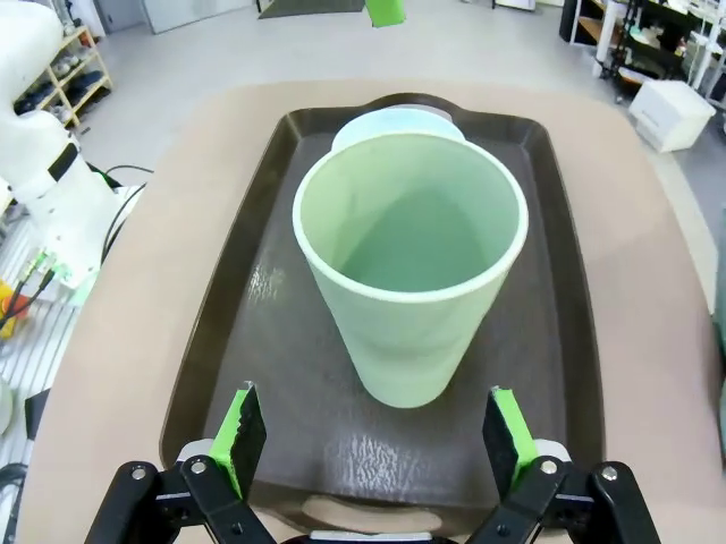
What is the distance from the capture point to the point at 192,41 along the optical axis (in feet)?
9.06

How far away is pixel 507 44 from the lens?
232.7 cm

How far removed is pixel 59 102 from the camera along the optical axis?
211.7 cm

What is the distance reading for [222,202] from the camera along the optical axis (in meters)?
0.39

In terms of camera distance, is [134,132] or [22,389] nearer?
[22,389]

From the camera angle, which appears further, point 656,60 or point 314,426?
point 656,60

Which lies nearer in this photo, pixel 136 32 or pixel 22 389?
pixel 22 389

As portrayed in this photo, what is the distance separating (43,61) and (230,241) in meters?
0.38

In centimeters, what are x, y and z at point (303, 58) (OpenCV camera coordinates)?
(-41.1, -140.8, 231.7)

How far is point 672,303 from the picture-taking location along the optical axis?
0.29 meters

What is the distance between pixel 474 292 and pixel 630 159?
1.302 ft

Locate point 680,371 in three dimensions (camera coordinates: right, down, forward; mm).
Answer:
(246, 71, 255)

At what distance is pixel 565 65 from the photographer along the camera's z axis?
217.4 cm

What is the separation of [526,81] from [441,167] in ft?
7.68

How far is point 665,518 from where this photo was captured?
0.646 ft

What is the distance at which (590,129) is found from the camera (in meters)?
0.42

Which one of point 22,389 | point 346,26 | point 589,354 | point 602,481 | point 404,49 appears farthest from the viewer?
point 346,26

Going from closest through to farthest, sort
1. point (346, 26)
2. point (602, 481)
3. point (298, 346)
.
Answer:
1. point (602, 481)
2. point (298, 346)
3. point (346, 26)

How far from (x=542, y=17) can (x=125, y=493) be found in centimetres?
367.8

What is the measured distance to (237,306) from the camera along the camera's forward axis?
1.026ft

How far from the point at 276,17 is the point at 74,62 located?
5.379 feet

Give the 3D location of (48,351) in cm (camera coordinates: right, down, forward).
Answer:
(-46.9, 10.3, 46.8)

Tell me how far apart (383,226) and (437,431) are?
136 mm
